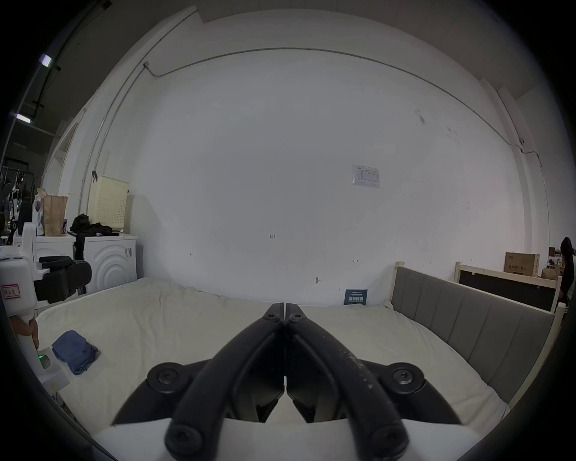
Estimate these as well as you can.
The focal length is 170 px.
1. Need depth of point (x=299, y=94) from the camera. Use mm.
1214mm
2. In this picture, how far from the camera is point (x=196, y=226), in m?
1.222m
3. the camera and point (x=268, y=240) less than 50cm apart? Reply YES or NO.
NO
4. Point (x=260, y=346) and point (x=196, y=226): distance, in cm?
136.1cm
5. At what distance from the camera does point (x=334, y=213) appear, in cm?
118.2cm
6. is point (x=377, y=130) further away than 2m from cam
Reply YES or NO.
NO
